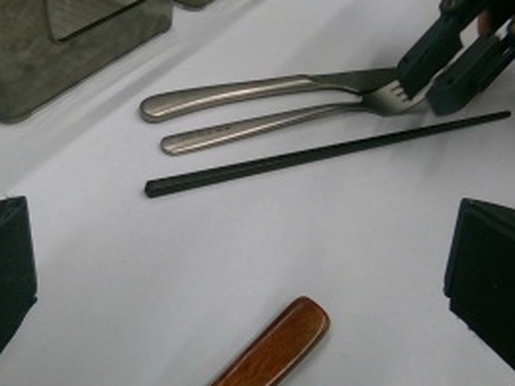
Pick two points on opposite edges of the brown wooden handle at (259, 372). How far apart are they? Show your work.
Physical size ~ 1.3 cm
Edge pixels: (242, 355), (272, 385)
Size in the image = sqrt((272 - 242)**2 + (385 - 355)**2) = 42 px
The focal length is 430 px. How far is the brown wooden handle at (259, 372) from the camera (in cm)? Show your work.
Distance = focal length * physical size / size in the image = 430 * 1.3 / 42 = 13.3 cm
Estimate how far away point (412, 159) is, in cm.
23.3
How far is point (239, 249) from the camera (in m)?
0.18
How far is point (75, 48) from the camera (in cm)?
23.1
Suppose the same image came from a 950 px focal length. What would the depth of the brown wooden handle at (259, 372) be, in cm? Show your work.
Distance = focal length * physical size / size in the image = 950 * 1.3 / 42 = 29.4 cm
